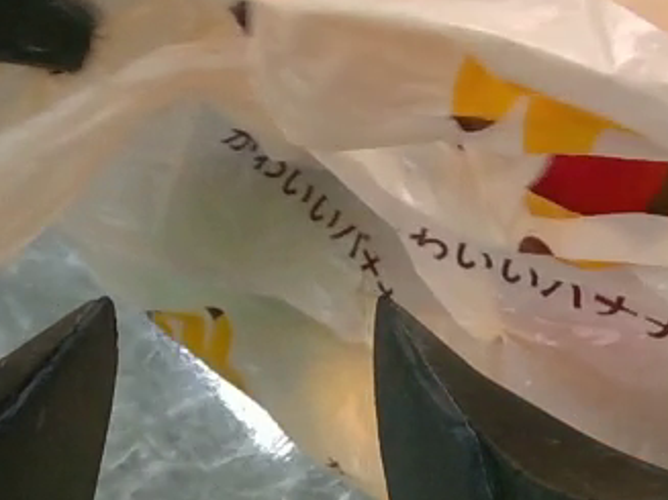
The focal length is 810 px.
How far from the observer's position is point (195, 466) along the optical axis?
350mm

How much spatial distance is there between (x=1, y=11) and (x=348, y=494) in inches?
9.46

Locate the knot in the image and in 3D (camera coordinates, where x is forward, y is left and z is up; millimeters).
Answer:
(182, 35), at (179, 35, 49)

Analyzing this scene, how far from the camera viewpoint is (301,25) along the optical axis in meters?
0.117

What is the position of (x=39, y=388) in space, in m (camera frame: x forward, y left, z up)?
(0.100, 0.037, -0.018)

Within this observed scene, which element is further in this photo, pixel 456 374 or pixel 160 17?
pixel 160 17

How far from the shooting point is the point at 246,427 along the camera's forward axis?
348mm

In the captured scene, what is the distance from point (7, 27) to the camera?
6.68 inches

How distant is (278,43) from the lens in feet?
0.401

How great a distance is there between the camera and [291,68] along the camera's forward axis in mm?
126

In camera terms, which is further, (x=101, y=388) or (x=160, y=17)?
(x=160, y=17)

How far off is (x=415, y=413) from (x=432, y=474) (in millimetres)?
11

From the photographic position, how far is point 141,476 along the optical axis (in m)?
0.354

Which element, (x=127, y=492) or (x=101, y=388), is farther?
(x=127, y=492)

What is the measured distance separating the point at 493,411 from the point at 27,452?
0.183ft

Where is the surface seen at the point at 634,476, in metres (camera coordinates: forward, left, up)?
(0.074, -0.027, -0.020)

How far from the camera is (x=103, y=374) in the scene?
5.34 inches
